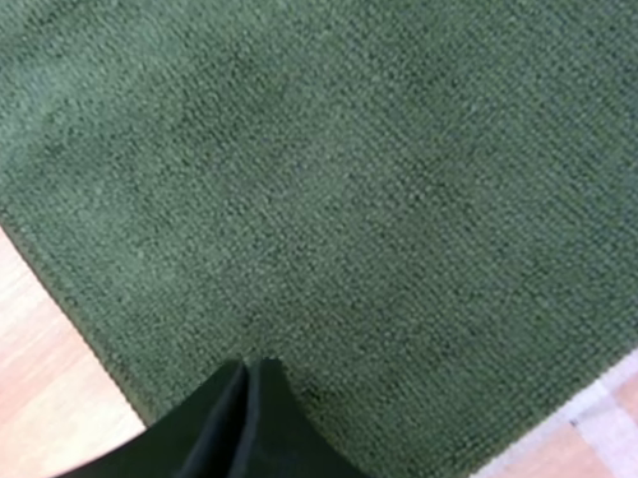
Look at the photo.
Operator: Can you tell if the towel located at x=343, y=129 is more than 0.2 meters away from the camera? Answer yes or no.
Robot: No.
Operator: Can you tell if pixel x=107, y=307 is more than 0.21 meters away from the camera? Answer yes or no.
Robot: No.
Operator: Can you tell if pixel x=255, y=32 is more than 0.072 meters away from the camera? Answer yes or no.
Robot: Yes.
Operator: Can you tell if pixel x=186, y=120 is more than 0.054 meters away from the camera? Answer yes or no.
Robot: Yes.
